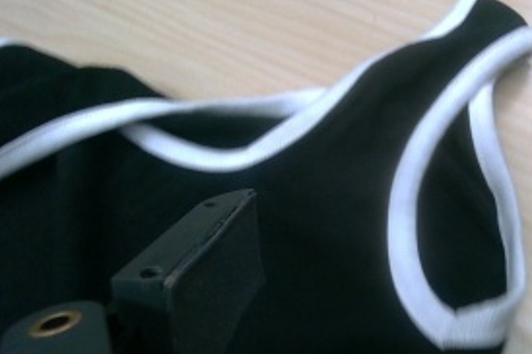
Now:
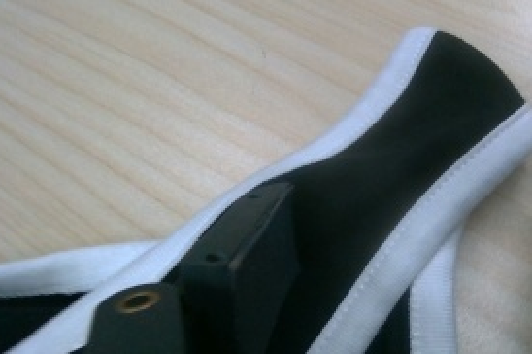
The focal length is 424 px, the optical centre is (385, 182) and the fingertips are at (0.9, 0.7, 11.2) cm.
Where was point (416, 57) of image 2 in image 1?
[467, 8]
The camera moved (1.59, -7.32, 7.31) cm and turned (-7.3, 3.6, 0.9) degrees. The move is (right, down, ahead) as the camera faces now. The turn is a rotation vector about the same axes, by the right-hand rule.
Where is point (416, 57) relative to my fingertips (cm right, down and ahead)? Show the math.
Same point in image 1: (467, 8)
Lens distortion: small
Corrected for the turn = (467, 8) rotated by (7.3, -3.6, -0.9) degrees = (441, -58)
Disparity in y = -58 − 57 = -115 px
Pixels from centre = -58 − 182 = -240 px
Depth = (focal length × move down − pixels from centre × move ahead) ÷ disparity = (424 × (-7.32) − (-240) × 7.31) ÷ (-115) = (-3103.68 − (-1754.4)) ÷ (-115) = -1349.28 ÷ (-115) = 11.7 cm
Right of the camera = (x − centre x) × depth ÷ focal length = (416 − 385) × 11.7 ÷ 424 = 0.9 cm
Down from the camera = (y − centre y) × depth ÷ focal length = (57 − 182) × 11.7 ÷ 424 = -3.4 cm
Offset = (right, down, depth) − fingertips = (0.9, -3.4, 11.7) − (0.9, 0.7, 11.2) = (0.0, -4.1, 0.5) cm
Between the fingers? no
